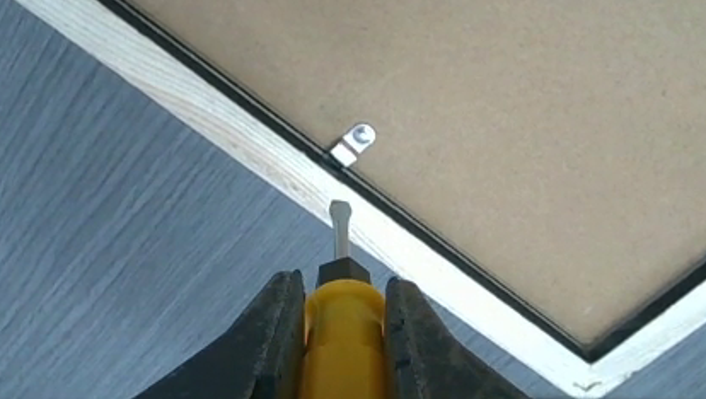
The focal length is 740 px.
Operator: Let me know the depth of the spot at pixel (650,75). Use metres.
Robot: Roughly 0.219 m from the viewpoint.
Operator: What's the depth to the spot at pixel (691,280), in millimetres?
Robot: Roughly 250 mm.
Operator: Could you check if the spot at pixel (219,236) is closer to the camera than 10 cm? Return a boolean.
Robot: False
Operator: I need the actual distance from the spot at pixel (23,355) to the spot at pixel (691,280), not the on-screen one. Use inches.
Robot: roughly 10.2 in
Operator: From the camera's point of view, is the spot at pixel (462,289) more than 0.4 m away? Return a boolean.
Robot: False
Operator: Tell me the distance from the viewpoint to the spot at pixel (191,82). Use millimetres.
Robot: The depth is 222 mm.
